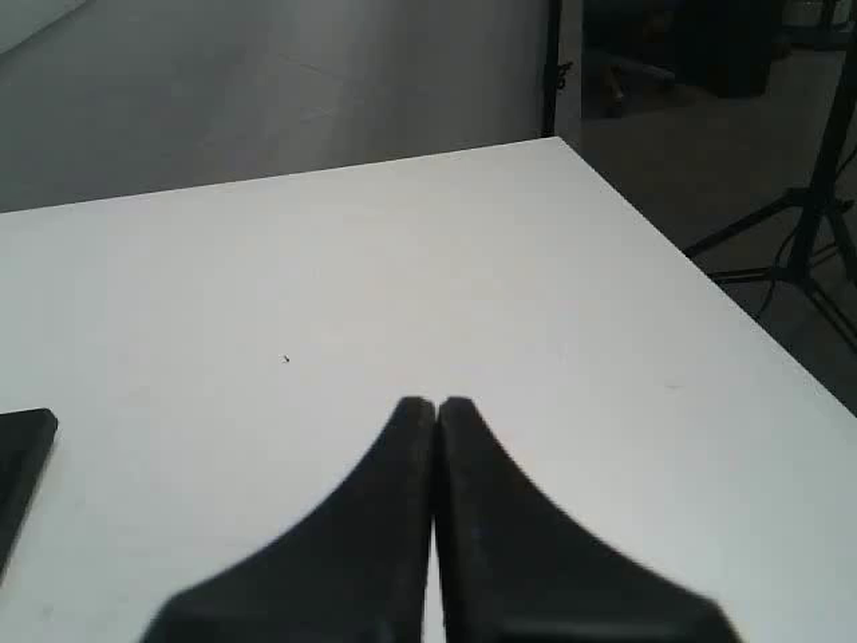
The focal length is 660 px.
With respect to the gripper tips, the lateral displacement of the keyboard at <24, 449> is 21 centimetres left.
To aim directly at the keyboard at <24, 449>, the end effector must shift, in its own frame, down.
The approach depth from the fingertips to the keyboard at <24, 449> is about 20 centimetres.
